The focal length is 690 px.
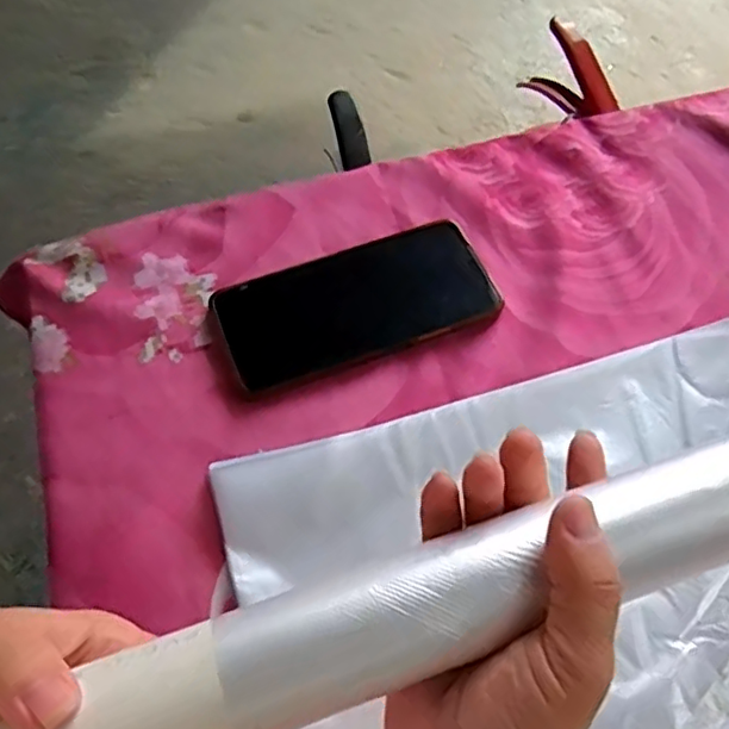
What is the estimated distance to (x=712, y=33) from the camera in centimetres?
138.2

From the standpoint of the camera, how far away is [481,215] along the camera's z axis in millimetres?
447

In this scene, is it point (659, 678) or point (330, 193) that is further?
point (330, 193)

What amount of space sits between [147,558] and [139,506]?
1.07 inches

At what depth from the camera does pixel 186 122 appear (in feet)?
4.237

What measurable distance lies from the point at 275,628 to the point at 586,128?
0.412m

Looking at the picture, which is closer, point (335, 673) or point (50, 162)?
point (335, 673)

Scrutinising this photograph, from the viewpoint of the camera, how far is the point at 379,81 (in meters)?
1.361

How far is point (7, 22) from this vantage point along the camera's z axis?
1274 mm

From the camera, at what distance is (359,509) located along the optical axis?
0.345m

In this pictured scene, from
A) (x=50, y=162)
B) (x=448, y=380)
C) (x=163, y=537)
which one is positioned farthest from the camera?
(x=50, y=162)

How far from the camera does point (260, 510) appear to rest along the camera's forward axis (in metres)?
0.348

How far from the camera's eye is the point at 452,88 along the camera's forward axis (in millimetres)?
1343

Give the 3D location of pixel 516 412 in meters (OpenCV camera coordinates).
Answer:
(0.082, 0.026, 0.372)

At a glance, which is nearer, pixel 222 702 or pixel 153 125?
pixel 222 702

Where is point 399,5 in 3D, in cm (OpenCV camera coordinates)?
(7.6, -77.3, 149.2)

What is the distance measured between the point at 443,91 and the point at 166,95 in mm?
524

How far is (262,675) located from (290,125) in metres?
1.230

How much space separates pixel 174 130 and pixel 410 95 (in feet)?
1.485

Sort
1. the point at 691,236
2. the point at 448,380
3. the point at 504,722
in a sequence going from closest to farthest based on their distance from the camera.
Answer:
1. the point at 504,722
2. the point at 448,380
3. the point at 691,236

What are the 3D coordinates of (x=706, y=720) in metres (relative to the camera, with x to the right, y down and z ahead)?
(0.150, 0.156, 0.304)

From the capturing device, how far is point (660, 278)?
0.424 meters
